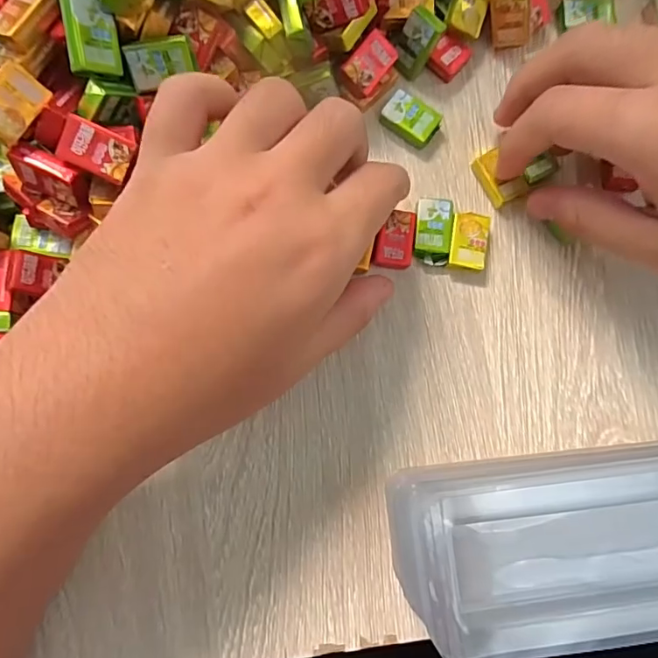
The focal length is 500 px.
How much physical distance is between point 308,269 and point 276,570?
140 mm

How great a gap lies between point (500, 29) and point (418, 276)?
124 mm

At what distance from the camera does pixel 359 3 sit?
204mm

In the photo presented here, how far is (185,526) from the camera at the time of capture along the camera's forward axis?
219mm

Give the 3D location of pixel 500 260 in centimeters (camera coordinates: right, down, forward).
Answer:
(8.1, -3.2, 23.5)

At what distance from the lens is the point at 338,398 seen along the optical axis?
0.226 metres

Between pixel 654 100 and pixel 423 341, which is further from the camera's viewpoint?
pixel 423 341

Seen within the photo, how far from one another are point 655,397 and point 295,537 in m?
0.175

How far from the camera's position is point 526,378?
0.748 feet

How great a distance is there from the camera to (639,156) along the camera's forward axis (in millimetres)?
169

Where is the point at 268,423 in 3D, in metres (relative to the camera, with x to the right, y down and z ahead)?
(-0.027, 0.043, 0.224)

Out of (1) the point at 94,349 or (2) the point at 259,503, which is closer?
(1) the point at 94,349

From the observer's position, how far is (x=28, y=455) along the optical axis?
134 millimetres

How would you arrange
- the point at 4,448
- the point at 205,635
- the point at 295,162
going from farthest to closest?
the point at 205,635
the point at 295,162
the point at 4,448

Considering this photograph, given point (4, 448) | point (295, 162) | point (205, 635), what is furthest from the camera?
point (205, 635)

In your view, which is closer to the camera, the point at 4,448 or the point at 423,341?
the point at 4,448

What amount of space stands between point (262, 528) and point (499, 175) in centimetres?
19.0

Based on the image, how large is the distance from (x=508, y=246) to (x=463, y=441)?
3.68 inches

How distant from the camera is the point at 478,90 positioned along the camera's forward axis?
0.802ft

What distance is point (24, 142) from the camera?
0.190m

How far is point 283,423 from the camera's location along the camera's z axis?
8.83 inches

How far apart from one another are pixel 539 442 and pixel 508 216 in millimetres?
105

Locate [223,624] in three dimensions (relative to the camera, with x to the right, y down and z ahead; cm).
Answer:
(-4.5, 12.7, 21.4)
